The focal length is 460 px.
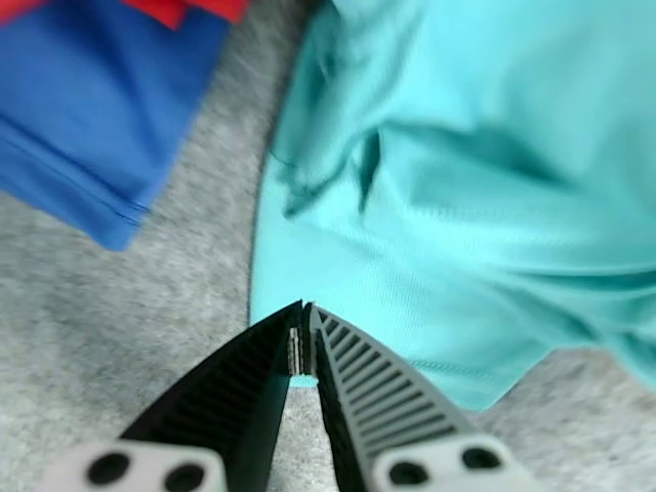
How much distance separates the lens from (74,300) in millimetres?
183

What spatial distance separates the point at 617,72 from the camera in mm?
137

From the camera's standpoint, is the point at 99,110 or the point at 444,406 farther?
the point at 99,110

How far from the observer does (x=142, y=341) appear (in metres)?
0.19

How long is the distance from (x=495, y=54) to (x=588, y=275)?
8.1 centimetres

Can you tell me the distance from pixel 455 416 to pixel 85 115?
0.14 metres

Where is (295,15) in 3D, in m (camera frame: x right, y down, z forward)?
(-0.007, -0.065, 0.135)

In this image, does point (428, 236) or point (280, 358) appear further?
point (428, 236)

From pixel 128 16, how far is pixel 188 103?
0.03m

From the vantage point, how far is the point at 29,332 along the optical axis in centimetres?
19.1

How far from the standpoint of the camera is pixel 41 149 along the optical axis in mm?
152

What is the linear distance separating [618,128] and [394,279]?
8.6cm

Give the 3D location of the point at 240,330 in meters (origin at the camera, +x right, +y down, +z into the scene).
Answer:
(-0.032, 0.036, 0.188)

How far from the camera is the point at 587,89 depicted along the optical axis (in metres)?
0.14

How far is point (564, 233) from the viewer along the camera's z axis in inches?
6.00

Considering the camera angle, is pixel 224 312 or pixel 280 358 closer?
pixel 280 358

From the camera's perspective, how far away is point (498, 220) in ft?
0.50

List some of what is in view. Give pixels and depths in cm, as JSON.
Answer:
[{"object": "blue shirt", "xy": [93, 114], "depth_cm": 14.6}]
